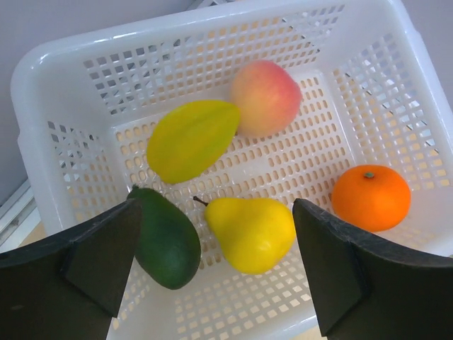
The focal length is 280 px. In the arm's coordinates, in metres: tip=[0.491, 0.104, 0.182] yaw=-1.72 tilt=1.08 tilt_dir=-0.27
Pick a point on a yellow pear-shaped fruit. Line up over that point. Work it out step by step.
Yellow pear-shaped fruit: at (252, 234)
Spot straight below the gripper: (190, 209)
Error right in the picture: about 0.047 m
Error up in the picture: about -0.023 m
Picture right, in the arm's axes = (cos(yaw), sin(yaw)) = (cos(-1.72), sin(-1.72)) = (-0.149, -0.989)
Picture up, in the arm's axes = (-sin(yaw), cos(yaw)) = (0.989, -0.149)
Move = error right * picture right + error up * picture up = 0.047 * (-0.149, -0.989) + (-0.023) * (0.989, -0.149) = (-0.030, -0.043) m
Goal = tip + move = (0.491, 0.104) + (-0.030, -0.043) = (0.461, 0.061) m
Length of the move = sqrt((-0.030)^2 + (-0.043)^2) = 0.052 m
Lined up before moving (within 0.02 m)? 0.052 >= 0.02, so no
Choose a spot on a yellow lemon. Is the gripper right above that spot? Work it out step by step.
Yellow lemon: at (192, 139)
Spot straight below the gripper: (190, 209)
Error right in the picture: about -0.005 m
Error up in the picture: about 0.059 m
Picture right, in the arm's axes = (cos(yaw), sin(yaw)) = (cos(-1.72), sin(-1.72)) = (-0.149, -0.989)
Picture up, in the arm's axes = (-sin(yaw), cos(yaw)) = (0.989, -0.149)
Move = error right * picture right + error up * picture up = -0.005 * (-0.149, -0.989) + 0.059 * (0.989, -0.149) = (0.059, -0.004) m
Goal = tip + move = (0.491, 0.104) + (0.059, -0.004) = (0.550, 0.100) m
Length of the move = sqrt(0.059^2 + (-0.004)^2) = 0.059 m
Lined up (within 0.02 m)? 0.059 >= 0.02, so no
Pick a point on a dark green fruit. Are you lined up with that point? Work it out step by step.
Dark green fruit: at (166, 236)
Spot straight below the gripper: (190, 209)
Error right in the picture: about -0.025 m
Error up in the picture: about -0.025 m
Picture right, in the arm's axes = (cos(yaw), sin(yaw)) = (cos(-1.72), sin(-1.72)) = (-0.149, -0.989)
Picture up, in the arm's axes = (-sin(yaw), cos(yaw)) = (0.989, -0.149)
Move = error right * picture right + error up * picture up = -0.025 * (-0.149, -0.989) + (-0.025) * (0.989, -0.149) = (-0.021, 0.028) m
Goal = tip + move = (0.491, 0.104) + (-0.021, 0.028) = (0.470, 0.132) m
Length of the move = sqrt((-0.021)^2 + 0.028^2) = 0.035 m
Lined up (within 0.02 m)? 0.035 >= 0.02, so no
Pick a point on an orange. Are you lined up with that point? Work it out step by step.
Orange: at (371, 197)
Spot straight below the gripper: (190, 209)
Error right in the picture: about 0.167 m
Error up in the picture: about 0.007 m
Picture right, in the arm's axes = (cos(yaw), sin(yaw)) = (cos(-1.72), sin(-1.72)) = (-0.149, -0.989)
Picture up, in the arm's axes = (-sin(yaw), cos(yaw)) = (0.989, -0.149)
Move = error right * picture right + error up * picture up = 0.167 * (-0.149, -0.989) + 0.007 * (0.989, -0.149) = (-0.018, -0.166) m
Goal = tip + move = (0.491, 0.104) + (-0.018, -0.166) = (0.473, -0.062) m
Length of the move = sqrt((-0.018)^2 + (-0.166)^2) = 0.167 m
Lined up (within 0.02 m)? 0.167 >= 0.02, so no
